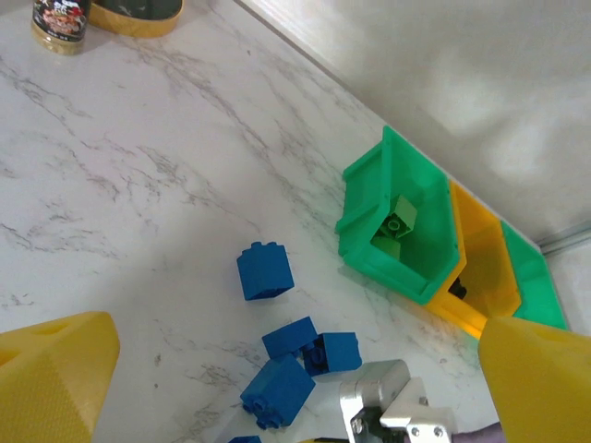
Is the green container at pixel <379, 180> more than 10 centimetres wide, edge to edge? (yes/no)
Yes.

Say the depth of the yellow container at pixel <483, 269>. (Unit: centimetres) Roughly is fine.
Roughly 50 centimetres.

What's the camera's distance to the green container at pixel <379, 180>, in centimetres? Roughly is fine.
Around 39 centimetres.

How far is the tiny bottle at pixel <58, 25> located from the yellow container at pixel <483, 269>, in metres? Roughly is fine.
About 0.55 metres apart.

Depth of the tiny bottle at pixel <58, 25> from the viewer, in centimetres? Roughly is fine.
It's 29 centimetres away.

